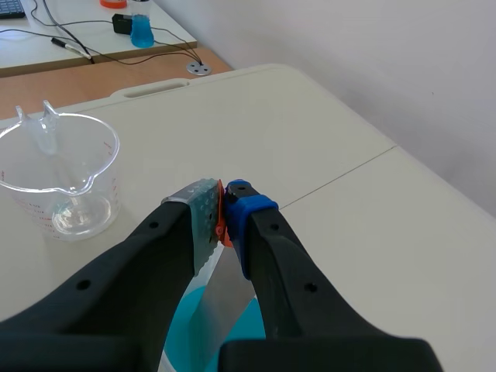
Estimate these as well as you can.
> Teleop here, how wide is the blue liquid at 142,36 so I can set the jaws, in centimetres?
Approximately 6 cm.
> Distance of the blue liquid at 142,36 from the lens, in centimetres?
The blue liquid at 142,36 sits about 90 cm away.
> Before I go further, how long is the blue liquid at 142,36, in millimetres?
It's about 89 mm long.
